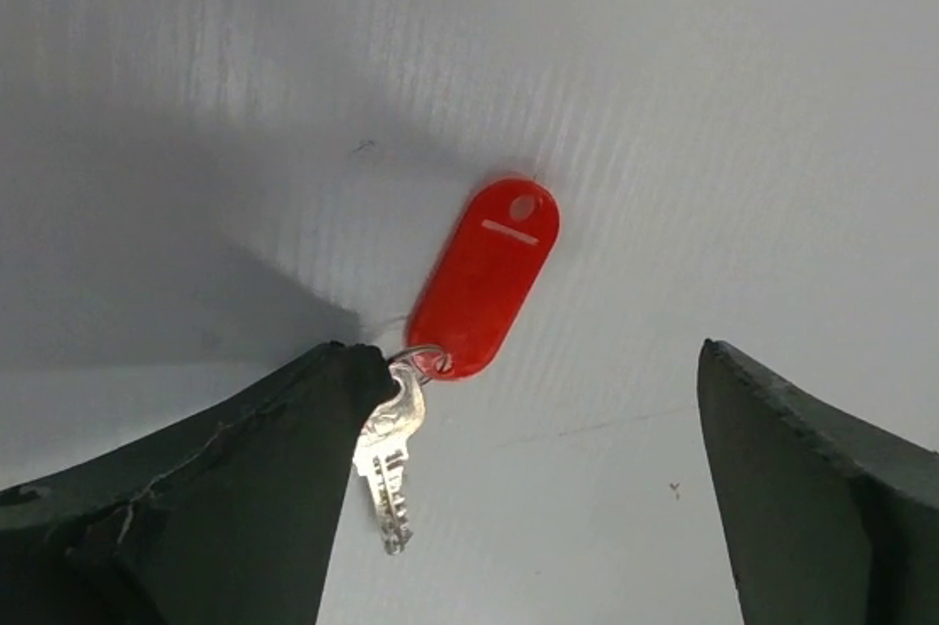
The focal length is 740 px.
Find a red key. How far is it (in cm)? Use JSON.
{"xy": [504, 236], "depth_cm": 16.5}
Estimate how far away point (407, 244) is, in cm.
15.5
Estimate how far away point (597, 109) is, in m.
0.167
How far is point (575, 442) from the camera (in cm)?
21.8
